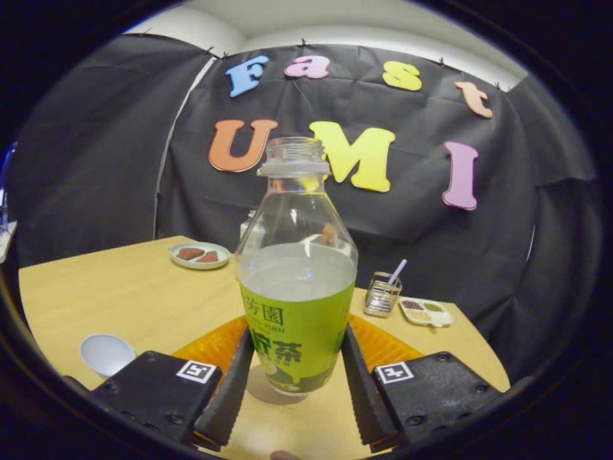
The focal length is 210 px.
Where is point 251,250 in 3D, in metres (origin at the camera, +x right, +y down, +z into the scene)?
(-0.026, 0.011, 0.095)

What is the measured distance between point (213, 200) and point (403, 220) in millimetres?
772

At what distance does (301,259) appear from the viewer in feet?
0.297

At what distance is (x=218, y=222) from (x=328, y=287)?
852 millimetres

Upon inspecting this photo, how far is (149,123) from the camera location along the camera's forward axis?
27.56 inches

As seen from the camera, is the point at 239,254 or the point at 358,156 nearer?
the point at 239,254

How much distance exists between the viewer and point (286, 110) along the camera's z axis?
735mm

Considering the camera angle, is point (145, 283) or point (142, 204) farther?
point (142, 204)

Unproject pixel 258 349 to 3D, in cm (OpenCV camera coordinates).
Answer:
(-2.9, 8.6, 10.5)

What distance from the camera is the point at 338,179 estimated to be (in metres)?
0.714

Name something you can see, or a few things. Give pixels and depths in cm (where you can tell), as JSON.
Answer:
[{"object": "orange coaster", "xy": [380, 345], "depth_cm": 9.5}, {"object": "cup", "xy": [106, 352]}, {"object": "bottle", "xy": [295, 300], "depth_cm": 8.6}]

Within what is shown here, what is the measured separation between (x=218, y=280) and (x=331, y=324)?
18.89 inches

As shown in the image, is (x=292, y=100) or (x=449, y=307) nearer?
(x=449, y=307)

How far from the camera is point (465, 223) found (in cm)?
55.9

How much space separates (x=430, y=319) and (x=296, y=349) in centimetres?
45.9

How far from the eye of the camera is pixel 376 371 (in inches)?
2.56

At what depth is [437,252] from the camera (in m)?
0.610

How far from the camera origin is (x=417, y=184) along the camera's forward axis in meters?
0.623
